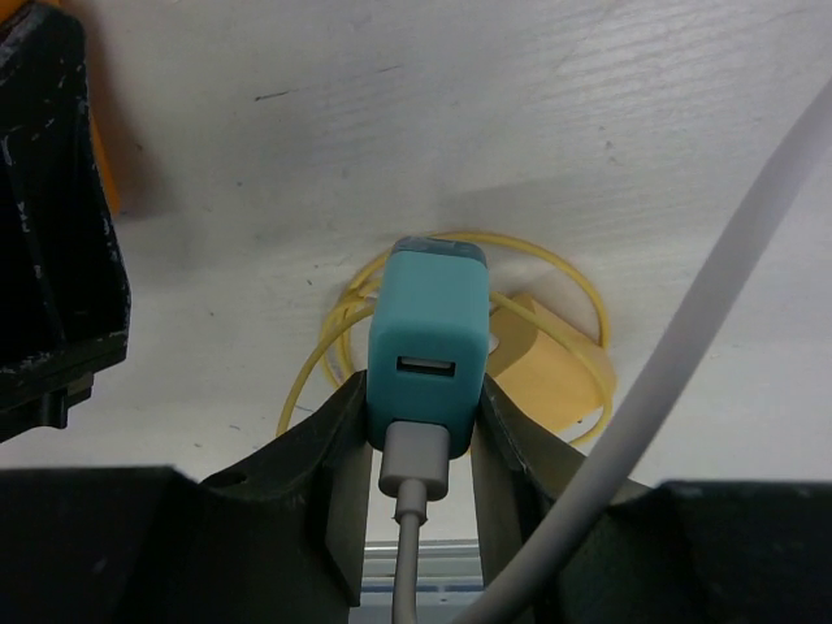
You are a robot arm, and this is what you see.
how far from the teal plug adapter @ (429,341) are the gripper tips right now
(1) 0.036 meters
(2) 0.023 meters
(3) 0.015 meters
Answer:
1
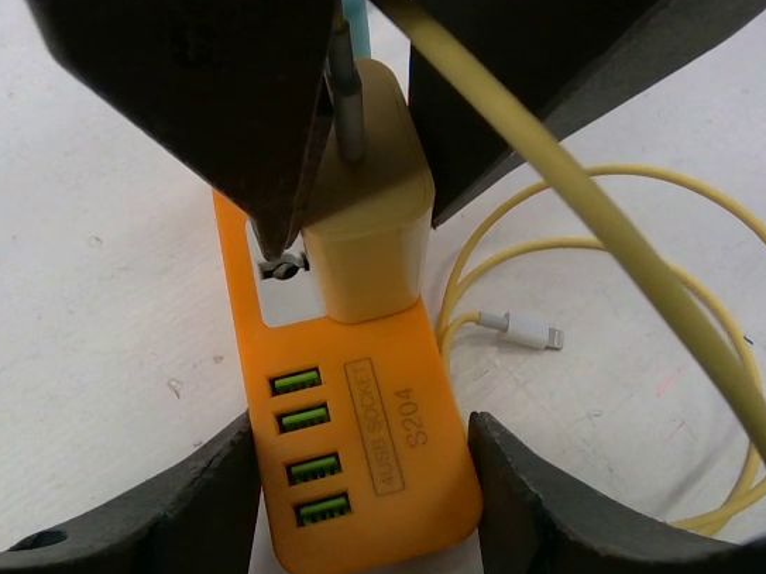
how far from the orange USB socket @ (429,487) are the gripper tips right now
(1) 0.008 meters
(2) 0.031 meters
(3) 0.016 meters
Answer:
2
